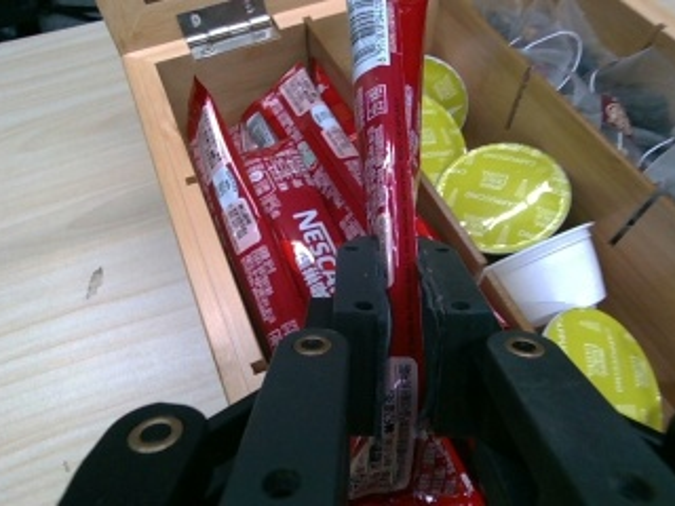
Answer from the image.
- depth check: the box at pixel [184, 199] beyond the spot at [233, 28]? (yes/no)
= No.
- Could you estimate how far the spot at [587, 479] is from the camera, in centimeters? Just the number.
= 4.7
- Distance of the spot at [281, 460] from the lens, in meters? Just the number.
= 0.051
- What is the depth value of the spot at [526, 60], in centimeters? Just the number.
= 18.5
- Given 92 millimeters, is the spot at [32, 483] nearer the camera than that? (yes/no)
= No.
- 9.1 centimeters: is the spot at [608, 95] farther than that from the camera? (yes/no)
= Yes.
